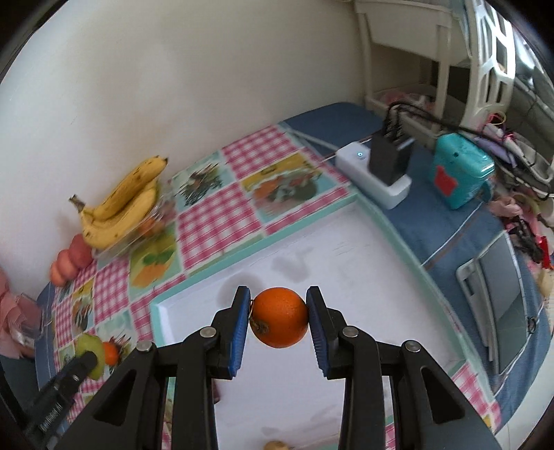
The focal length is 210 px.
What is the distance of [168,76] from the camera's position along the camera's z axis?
26.0 cm

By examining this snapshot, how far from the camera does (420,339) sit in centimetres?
16.5

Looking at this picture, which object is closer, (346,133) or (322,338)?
(322,338)

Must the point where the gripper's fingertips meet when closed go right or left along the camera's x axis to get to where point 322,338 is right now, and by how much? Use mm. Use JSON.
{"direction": "right", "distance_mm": 17}

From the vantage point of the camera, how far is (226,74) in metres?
0.304

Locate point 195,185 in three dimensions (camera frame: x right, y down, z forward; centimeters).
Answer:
(-15.3, -9.9, 37.3)

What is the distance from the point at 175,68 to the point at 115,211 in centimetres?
27.8

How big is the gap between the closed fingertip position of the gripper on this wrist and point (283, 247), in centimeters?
12.6

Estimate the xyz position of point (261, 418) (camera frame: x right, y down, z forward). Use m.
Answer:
(-0.015, 0.188, 0.162)

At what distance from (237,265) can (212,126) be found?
29.8 centimetres

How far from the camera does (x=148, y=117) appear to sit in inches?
11.80

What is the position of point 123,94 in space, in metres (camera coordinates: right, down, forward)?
(-0.276, -0.259, 0.241)

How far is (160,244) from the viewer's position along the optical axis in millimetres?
313

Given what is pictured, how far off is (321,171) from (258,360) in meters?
0.268

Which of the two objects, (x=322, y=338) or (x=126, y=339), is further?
(x=126, y=339)

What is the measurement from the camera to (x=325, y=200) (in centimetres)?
27.0

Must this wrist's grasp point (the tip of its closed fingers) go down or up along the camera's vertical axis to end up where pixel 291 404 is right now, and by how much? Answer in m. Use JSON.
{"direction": "down", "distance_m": 0.131}

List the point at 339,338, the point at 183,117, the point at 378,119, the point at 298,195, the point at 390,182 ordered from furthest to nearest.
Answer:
the point at 378,119 → the point at 183,117 → the point at 298,195 → the point at 390,182 → the point at 339,338

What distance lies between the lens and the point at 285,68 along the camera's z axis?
33.2cm

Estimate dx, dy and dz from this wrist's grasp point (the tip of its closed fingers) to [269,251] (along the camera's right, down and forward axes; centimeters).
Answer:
(-0.8, -2.0, 12.0)

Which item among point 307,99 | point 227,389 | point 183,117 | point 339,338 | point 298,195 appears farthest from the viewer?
point 307,99

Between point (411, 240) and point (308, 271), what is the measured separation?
0.442 ft

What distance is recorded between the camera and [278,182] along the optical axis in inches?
12.44

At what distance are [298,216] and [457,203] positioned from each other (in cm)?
23.3

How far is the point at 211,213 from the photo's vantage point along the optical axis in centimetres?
31.8

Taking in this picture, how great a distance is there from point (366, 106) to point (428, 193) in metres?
0.322

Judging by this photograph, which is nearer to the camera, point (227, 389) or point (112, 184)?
point (227, 389)
